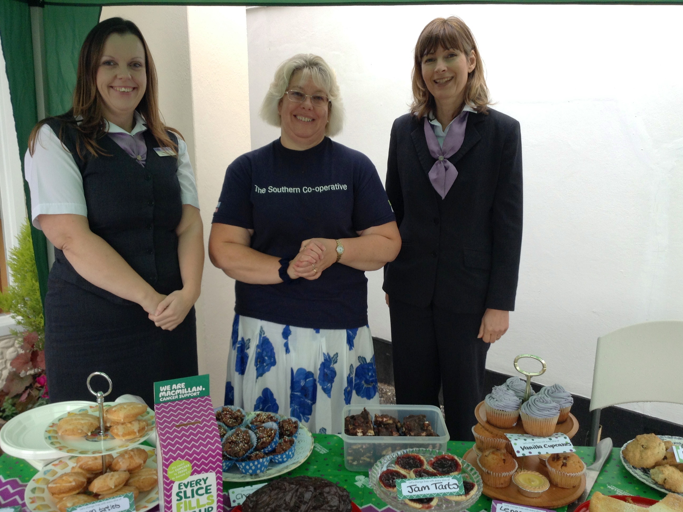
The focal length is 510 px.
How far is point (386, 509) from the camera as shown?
3.55ft

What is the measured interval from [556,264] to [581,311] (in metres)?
0.32

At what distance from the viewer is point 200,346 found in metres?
3.12

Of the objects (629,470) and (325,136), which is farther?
(325,136)

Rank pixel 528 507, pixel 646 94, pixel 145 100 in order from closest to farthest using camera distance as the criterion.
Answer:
1. pixel 528 507
2. pixel 145 100
3. pixel 646 94

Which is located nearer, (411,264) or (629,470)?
(629,470)

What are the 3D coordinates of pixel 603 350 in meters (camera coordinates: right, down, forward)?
(0.86, 0.31, 1.65)

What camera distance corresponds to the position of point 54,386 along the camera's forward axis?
162cm

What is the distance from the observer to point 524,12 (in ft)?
10.1

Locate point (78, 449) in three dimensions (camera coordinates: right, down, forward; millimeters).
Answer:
(-500, 369, 961)

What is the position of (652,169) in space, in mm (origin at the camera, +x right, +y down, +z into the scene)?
(1679, -468, 2731)

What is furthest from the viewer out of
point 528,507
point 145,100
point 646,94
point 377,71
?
point 377,71

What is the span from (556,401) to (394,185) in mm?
1194

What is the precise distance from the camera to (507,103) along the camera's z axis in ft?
10.7

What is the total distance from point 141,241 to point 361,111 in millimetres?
2850

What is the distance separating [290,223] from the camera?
1782 millimetres

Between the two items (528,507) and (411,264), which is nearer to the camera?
(528,507)

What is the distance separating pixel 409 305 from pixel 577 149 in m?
1.69

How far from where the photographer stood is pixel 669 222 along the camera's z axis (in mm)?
2706

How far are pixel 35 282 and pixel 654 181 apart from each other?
344 centimetres

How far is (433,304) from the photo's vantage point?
6.61ft

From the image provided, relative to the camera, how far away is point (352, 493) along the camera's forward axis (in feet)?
3.72

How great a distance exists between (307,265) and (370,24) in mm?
2902
